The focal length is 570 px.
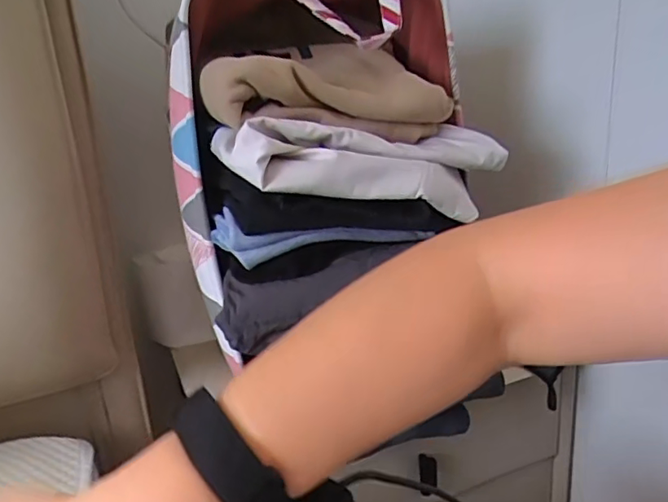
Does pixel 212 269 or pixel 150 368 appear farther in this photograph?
pixel 150 368

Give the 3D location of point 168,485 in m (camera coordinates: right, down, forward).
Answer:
(-0.068, 0.097, 0.234)

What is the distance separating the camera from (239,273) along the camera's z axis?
0.538 meters

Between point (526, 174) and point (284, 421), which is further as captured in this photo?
point (526, 174)

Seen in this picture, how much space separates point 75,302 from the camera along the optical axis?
60.3cm

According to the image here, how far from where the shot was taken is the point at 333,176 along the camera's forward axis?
1.589 ft

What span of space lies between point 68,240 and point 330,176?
0.291 m

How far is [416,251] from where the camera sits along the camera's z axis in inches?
11.99

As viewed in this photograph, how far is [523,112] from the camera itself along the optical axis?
0.755m

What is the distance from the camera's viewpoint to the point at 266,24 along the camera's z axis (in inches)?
24.51

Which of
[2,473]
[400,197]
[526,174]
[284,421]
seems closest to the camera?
[284,421]

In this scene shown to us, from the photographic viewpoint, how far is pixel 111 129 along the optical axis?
920 millimetres

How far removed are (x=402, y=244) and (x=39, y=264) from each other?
36.7 centimetres

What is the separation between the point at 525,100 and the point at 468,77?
118 mm

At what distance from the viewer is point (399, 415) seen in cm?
26.9

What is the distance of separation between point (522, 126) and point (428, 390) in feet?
1.930

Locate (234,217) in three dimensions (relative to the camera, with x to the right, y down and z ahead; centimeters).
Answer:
(-9.2, -3.1, 52.6)

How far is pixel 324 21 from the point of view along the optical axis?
56.2 cm

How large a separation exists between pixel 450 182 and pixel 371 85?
12.3cm

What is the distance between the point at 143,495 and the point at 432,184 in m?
0.369

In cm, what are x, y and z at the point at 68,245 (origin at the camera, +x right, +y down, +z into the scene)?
(-27.2, -0.5, 58.2)

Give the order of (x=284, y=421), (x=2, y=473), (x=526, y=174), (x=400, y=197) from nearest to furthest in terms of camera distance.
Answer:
(x=284, y=421), (x=400, y=197), (x=2, y=473), (x=526, y=174)
